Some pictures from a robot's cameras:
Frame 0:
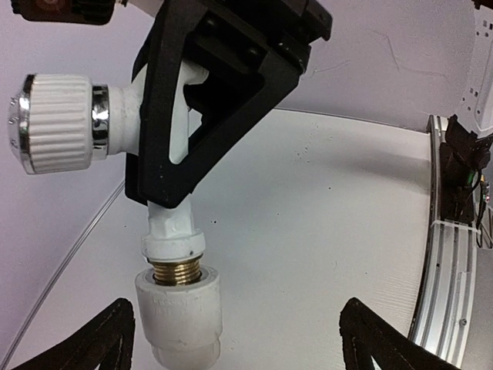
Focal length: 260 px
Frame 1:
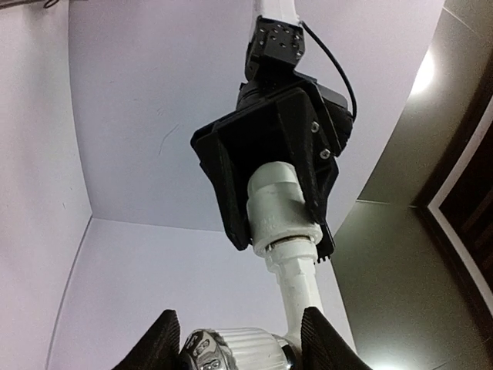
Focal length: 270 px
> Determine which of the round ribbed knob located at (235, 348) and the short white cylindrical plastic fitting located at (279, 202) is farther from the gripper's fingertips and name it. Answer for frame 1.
the short white cylindrical plastic fitting
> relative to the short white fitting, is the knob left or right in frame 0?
left
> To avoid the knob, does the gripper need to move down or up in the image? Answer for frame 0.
down
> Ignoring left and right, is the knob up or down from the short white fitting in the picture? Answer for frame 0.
up
